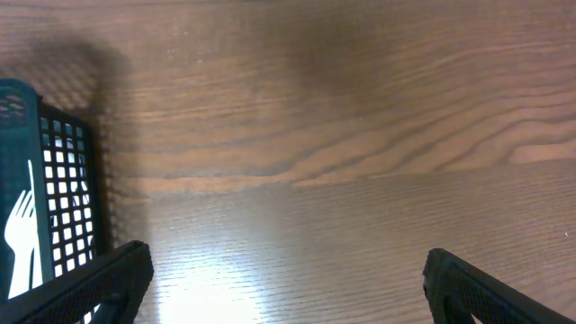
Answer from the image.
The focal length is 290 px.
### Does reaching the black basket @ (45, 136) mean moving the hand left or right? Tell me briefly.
Confirmed: left.

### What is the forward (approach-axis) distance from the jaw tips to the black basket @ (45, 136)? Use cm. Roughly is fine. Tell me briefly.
Approximately 14 centimetres.

